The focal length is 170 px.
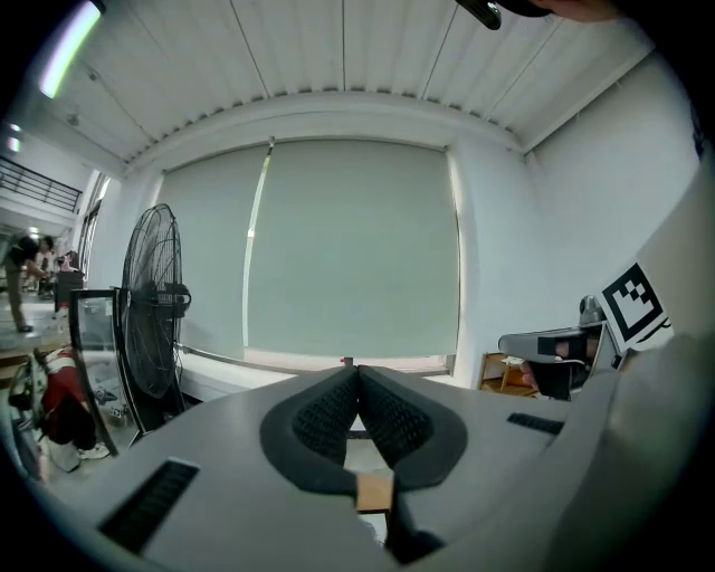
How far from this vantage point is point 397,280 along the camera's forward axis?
141.9cm

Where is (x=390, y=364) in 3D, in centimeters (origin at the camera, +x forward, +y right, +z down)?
(155.0, 30.9, 81.5)

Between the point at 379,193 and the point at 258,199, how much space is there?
1175 millimetres

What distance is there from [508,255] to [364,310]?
143.0 cm

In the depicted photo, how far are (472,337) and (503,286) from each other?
21.27 inches

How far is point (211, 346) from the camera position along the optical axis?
132.9 centimetres

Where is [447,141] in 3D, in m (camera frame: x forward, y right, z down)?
(1.448, 0.991, -1.578)

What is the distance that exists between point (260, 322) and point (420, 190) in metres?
1.934

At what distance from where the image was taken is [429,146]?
60.34 inches

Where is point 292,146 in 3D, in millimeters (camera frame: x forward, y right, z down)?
(1481, -722, -1463)

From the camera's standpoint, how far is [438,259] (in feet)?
4.750

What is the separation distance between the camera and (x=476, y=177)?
129.2 centimetres

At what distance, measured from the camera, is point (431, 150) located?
1539 mm

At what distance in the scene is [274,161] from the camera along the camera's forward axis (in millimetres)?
1463

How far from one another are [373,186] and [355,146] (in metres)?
0.539

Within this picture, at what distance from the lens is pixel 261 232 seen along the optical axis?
4.620 ft

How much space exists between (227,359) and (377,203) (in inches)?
82.43

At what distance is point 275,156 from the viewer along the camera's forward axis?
1467 millimetres

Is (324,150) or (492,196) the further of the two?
(324,150)
